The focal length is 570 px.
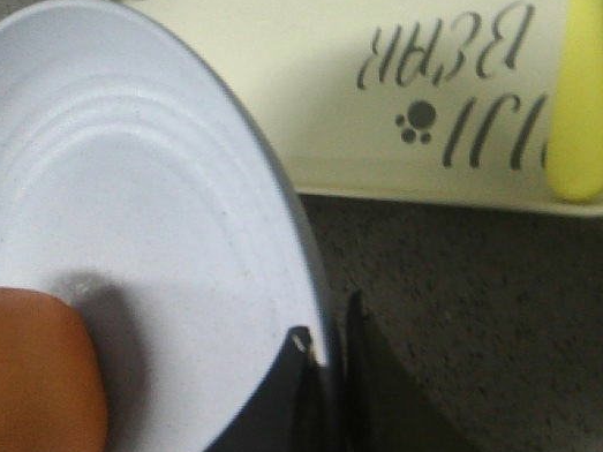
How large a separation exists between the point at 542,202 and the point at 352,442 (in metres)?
0.152

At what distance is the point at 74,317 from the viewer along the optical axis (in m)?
0.183

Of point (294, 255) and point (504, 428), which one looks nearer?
point (294, 255)

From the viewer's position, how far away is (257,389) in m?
0.091

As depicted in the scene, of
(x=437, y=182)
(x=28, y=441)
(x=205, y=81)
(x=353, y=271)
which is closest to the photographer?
(x=205, y=81)

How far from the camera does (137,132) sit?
168 mm

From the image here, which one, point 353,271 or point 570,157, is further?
point 353,271

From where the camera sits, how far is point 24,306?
0.171m

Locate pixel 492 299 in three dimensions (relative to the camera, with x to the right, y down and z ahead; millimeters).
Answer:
(74, 28, 220)

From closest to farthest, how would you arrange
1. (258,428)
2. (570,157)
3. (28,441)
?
1. (258,428)
2. (28,441)
3. (570,157)

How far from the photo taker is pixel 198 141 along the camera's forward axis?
15.0 centimetres

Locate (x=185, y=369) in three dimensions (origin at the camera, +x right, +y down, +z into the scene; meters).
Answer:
(-0.032, 0.039, 0.158)

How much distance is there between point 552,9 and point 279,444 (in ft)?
0.685

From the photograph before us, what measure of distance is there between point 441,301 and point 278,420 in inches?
6.48

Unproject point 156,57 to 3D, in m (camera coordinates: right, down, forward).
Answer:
(-0.037, -0.043, 0.147)

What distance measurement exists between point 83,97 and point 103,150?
0.055 feet

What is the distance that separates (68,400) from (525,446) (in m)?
0.154

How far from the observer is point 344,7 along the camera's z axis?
28.7 cm

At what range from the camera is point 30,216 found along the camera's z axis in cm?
20.2

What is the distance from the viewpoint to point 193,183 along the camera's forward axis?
15.6cm

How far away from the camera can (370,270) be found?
10.06 inches

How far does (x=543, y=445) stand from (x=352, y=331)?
13.3 centimetres

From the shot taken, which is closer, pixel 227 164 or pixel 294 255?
pixel 294 255
